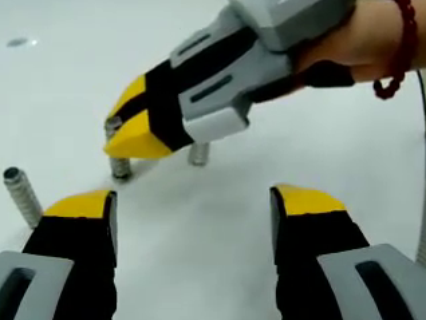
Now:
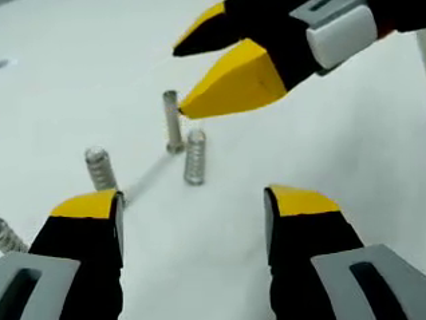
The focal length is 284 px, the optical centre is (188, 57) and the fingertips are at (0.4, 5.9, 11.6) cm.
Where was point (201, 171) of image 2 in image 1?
[206, 153]
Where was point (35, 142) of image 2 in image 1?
[50, 114]
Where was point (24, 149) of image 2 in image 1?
[39, 119]
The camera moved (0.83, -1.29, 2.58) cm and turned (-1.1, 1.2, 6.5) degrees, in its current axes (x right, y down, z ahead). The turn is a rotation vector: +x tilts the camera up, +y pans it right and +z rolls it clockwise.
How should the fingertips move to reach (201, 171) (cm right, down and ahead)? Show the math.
Same point in image 1: (206, 153)
Lens distortion: too large to triangulate
Depth ≈ 20.8 cm
Right of the camera ≈ 1.1 cm
Down from the camera ≈ 8.8 cm
From the fingertips = (right, down, depth) - fingertips = (1.1, 8.8, 20.8) - (0.4, 5.9, 11.6) = (0.7, 2.9, 9.2) cm
Between the fingers? no
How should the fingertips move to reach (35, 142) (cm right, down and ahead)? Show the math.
Same point in image 1: (50, 114)
Lens distortion: too large to triangulate
Depth ≈ 24.8 cm
Right of the camera ≈ -15.4 cm
Down from the camera ≈ 8.5 cm
From the fingertips = (right, down, depth) - fingertips = (-15.4, 8.5, 24.8) - (0.4, 5.9, 11.6) = (-15.8, 2.6, 13.2) cm
Between the fingers? no
